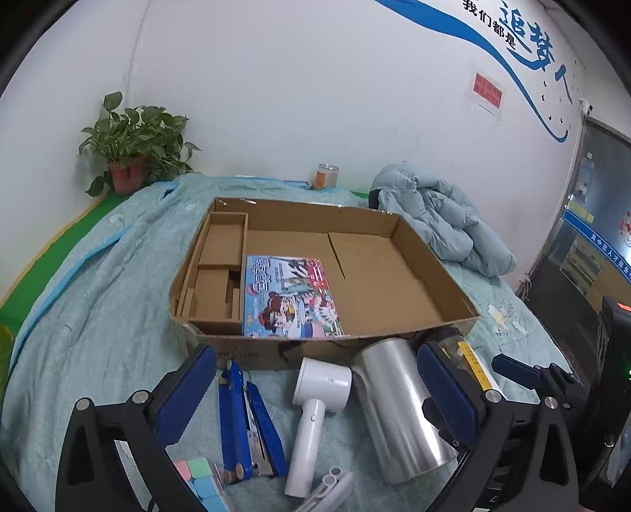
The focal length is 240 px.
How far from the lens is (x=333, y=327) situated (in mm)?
319

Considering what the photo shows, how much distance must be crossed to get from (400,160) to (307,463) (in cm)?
112.9

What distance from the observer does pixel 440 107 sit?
0.82 m

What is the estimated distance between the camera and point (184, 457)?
175 millimetres

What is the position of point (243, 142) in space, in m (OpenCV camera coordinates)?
(-0.280, -0.516, 0.833)

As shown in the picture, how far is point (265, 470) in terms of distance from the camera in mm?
173

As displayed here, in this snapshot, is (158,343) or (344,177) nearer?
(158,343)

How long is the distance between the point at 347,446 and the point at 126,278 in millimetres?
452

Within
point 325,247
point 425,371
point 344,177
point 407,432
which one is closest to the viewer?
point 425,371

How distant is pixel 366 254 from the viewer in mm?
542

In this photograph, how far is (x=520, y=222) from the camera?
1331mm

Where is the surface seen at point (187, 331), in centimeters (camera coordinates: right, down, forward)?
(-14.0, 6.3, 23.6)

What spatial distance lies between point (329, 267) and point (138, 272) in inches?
14.94

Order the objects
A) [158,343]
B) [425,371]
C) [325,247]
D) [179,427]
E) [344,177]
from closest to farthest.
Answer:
[179,427]
[425,371]
[158,343]
[325,247]
[344,177]

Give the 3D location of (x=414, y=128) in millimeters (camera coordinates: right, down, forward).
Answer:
(445, -647, 884)

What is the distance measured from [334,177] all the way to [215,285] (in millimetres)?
720

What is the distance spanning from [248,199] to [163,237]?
0.22 m

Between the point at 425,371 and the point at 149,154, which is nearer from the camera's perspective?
the point at 425,371

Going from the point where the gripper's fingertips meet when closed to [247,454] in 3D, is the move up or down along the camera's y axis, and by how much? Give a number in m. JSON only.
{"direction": "down", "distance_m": 0.131}

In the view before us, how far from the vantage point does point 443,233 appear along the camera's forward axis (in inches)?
22.59

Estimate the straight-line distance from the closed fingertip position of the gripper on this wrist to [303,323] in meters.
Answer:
0.19

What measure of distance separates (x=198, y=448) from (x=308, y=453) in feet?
0.40

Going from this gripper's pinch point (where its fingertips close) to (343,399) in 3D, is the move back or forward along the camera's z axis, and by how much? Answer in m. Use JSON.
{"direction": "forward", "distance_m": 0.104}

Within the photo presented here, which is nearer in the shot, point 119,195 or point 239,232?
point 239,232

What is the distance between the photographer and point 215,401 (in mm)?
241

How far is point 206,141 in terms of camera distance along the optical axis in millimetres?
793

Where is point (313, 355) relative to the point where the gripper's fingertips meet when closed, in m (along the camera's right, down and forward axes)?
(-0.002, 0.064, 0.149)
